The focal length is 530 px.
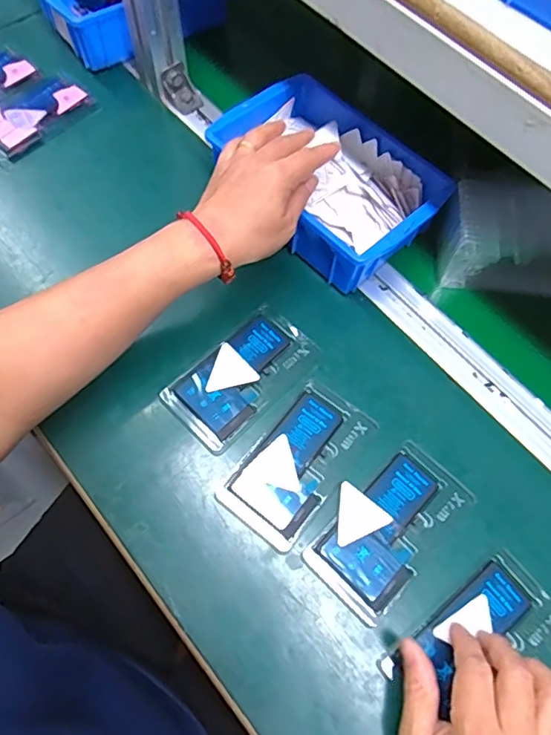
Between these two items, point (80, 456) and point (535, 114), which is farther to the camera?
point (80, 456)

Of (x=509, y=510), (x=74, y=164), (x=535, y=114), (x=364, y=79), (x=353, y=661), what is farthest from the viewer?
(x=364, y=79)

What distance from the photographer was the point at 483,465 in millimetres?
430

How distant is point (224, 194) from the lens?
1.318ft

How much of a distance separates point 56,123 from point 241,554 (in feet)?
1.556

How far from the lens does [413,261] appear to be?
520mm

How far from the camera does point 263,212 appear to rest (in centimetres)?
39.5

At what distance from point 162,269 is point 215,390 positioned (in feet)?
0.370

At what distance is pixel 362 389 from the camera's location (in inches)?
17.58

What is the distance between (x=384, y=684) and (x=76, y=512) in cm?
36.0

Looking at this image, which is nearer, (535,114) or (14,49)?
(535,114)

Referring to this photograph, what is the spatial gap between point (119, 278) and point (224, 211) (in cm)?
9.1

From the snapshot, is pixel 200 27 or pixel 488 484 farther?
pixel 200 27

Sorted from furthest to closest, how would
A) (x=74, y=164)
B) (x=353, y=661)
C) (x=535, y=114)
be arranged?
(x=74, y=164)
(x=353, y=661)
(x=535, y=114)

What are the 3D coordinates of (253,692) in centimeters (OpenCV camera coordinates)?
(-1.5, 22.2, 36.2)

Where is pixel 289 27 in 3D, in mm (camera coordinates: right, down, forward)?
(18, -446, 695)

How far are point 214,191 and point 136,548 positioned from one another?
277 mm

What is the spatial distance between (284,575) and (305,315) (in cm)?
21.8

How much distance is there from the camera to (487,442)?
1.440 feet

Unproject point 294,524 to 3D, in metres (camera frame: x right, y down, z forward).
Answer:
(0.014, 0.118, 0.399)

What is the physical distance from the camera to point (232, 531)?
0.402 meters

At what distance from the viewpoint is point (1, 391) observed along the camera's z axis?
360mm

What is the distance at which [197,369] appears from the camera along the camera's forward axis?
45.0 centimetres
